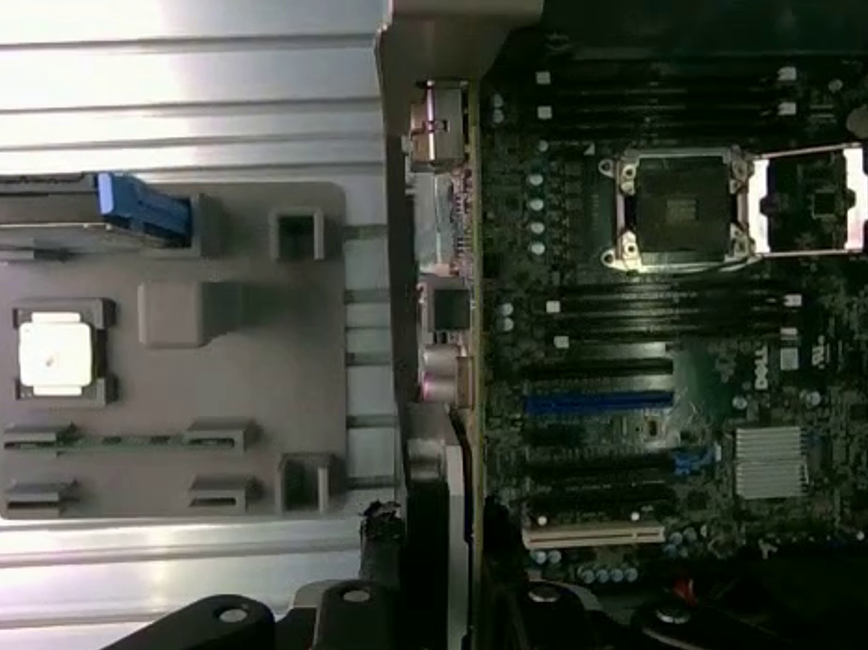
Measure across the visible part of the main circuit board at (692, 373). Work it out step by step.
Real size ≈ 30.4 cm
Edge pixels: (687, 68), (696, 559)
Size in pixels = √((696 − 687)² + (559 − 68)²) = 491 px
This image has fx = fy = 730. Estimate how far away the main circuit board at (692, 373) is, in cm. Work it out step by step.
Depth = focal length × real size ÷ size in pixels = 730 × 30.4 ÷ 491 = 45.2 cm
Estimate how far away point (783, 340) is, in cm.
45.4
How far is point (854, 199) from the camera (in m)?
0.407
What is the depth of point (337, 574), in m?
0.470
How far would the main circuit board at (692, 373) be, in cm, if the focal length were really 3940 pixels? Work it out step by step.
Depth = focal length × real size ÷ size in pixels = 3940 × 30.4 ÷ 491 = 243.9 cm
